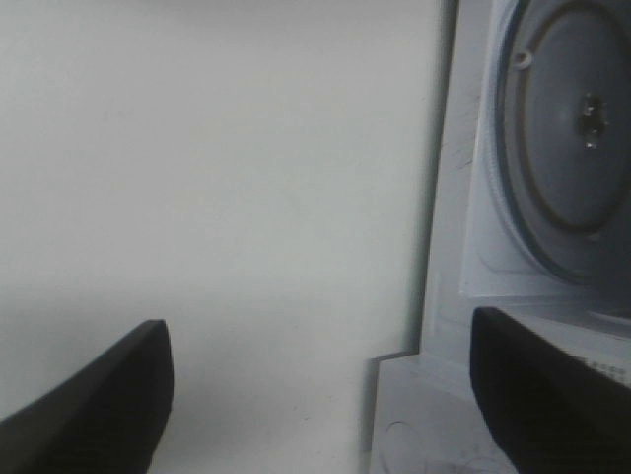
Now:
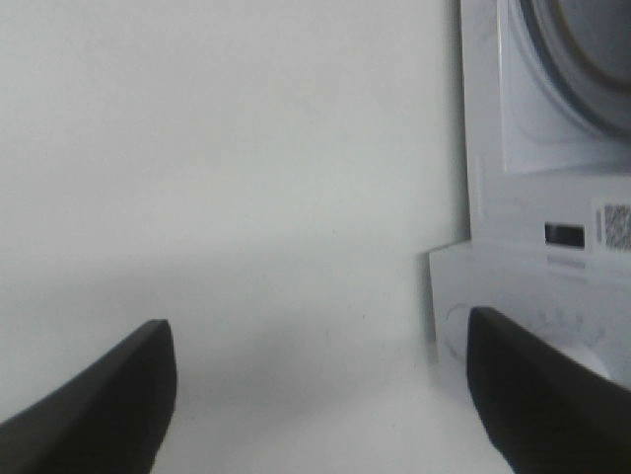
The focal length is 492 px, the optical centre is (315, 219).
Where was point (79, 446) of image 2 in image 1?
on the gripper
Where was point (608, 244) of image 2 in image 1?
hidden
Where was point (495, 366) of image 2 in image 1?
on the gripper
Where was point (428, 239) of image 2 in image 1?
[377, 345]
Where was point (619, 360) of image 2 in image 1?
out of view
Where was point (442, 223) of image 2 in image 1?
[392, 331]
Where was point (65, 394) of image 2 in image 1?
on the gripper
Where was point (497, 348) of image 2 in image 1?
on the gripper
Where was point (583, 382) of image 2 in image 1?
on the gripper
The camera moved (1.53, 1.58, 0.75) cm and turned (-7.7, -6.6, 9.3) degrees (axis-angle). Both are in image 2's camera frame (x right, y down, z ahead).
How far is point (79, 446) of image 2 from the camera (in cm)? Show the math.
Match in image 1: it moves with the camera, so can't triangulate
Estimated depth ≈ 7.3 cm
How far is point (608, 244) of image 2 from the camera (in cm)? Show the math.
Match in image 1: hidden, so can't triangulate
Estimated depth ≈ 20.4 cm
